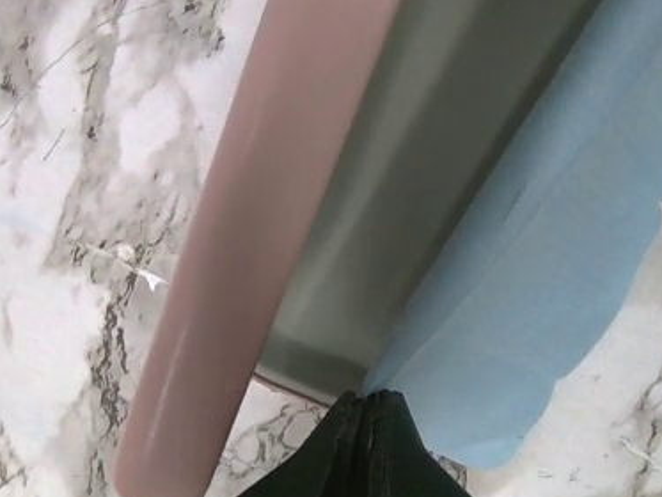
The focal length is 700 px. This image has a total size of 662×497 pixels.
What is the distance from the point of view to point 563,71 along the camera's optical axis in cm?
15.3

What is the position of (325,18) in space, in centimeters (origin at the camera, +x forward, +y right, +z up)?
(8.9, 0.0, 2.8)

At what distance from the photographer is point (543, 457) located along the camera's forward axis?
18.7cm

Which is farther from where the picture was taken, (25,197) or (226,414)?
(25,197)

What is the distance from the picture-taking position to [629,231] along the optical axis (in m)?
0.17

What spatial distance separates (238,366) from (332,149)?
0.03 meters

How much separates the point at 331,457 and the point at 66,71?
0.12 meters

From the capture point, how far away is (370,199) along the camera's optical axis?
0.18m

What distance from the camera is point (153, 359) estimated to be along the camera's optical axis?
0.10 metres

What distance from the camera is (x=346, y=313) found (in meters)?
0.18

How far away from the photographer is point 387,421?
11.9cm

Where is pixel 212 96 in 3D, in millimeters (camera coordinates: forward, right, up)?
(177, -28, 36)

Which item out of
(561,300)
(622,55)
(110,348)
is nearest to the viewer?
(622,55)

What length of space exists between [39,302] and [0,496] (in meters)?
0.06

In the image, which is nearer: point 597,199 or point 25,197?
point 597,199

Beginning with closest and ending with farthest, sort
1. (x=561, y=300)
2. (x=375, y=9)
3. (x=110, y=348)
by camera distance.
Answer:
(x=375, y=9) < (x=561, y=300) < (x=110, y=348)

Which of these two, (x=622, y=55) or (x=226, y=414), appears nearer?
(x=226, y=414)

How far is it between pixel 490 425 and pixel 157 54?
12.5cm

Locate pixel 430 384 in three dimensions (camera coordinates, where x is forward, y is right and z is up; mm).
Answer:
(169, 25, -34)

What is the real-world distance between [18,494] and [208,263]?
153mm

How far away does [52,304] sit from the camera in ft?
0.64

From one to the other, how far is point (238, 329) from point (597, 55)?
0.10 meters

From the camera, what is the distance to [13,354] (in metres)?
0.20
